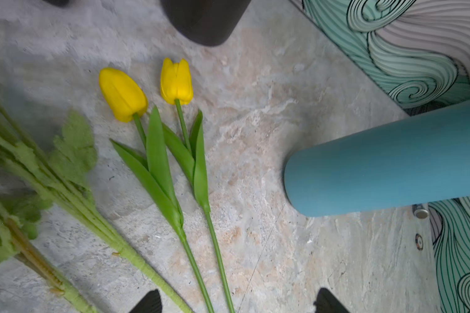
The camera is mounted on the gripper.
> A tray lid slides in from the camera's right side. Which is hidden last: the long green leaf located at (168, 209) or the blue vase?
the long green leaf
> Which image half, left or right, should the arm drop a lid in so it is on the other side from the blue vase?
left
